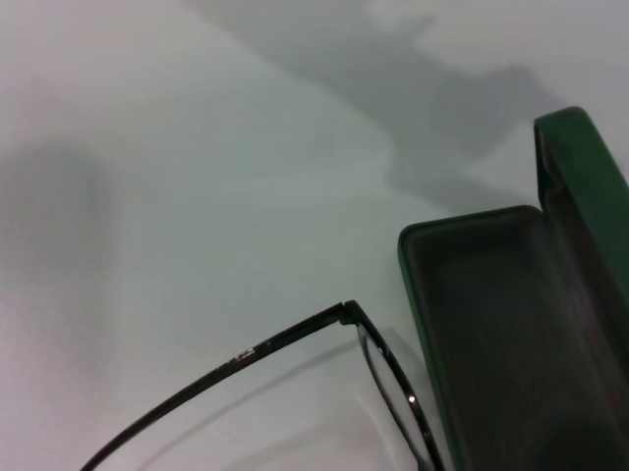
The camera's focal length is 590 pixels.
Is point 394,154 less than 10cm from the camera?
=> no
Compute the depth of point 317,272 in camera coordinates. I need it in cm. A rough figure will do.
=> 25cm
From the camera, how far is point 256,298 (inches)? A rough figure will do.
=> 10in
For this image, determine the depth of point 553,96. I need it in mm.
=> 289mm
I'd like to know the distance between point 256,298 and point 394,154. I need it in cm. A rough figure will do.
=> 9cm
